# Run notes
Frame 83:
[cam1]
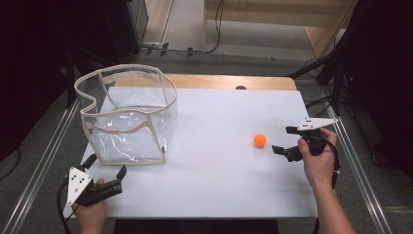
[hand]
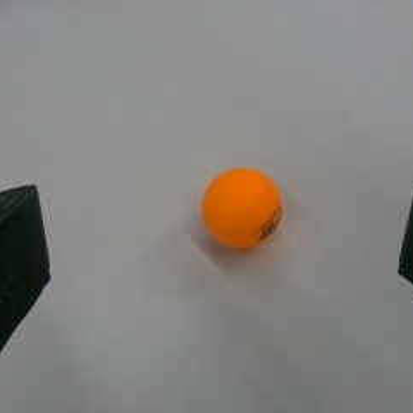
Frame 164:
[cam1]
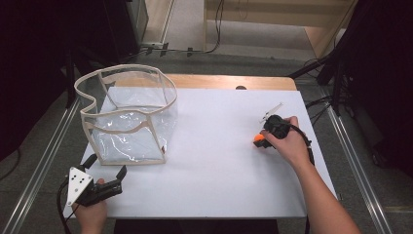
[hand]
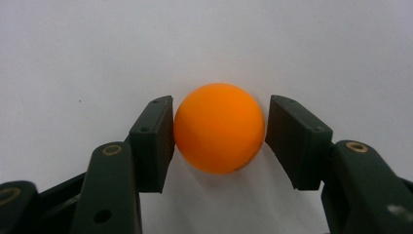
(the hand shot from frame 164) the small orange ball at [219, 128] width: 39 millimetres
